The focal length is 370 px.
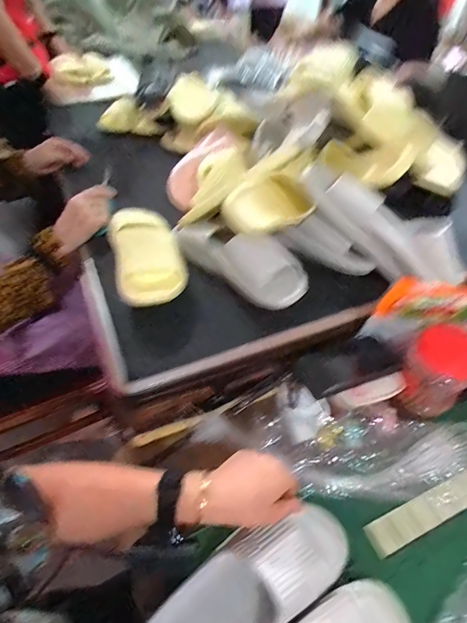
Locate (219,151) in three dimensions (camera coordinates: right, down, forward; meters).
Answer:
(-0.032, -0.358, 0.832)

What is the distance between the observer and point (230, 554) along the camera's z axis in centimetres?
41.8

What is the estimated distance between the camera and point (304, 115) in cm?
78.2

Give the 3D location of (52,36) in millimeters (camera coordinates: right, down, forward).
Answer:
(-744, -1129, 1532)

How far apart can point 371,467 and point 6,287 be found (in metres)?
0.655

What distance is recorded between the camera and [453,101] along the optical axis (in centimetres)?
118.5

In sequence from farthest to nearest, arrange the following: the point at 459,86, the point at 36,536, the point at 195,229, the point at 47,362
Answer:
the point at 459,86 → the point at 47,362 → the point at 195,229 → the point at 36,536

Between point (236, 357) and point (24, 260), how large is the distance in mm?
421

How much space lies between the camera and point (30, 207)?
1.003m

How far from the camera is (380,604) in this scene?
0.416m

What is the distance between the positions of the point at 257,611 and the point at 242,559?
4.9 cm

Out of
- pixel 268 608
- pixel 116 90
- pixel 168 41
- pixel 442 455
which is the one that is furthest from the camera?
pixel 168 41

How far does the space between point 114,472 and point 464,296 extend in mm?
498

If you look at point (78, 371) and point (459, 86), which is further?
point (459, 86)

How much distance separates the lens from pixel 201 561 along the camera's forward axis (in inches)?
17.05

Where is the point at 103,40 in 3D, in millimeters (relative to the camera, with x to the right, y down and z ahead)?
(-554, -1156, 1591)

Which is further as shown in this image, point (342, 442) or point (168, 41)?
point (168, 41)

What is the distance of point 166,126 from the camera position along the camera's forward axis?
1101 millimetres

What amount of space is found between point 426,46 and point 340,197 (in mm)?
1173

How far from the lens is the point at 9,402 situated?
823mm

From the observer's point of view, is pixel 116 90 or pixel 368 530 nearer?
pixel 368 530

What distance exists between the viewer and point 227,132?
911 millimetres

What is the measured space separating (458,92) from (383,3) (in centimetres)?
49.8
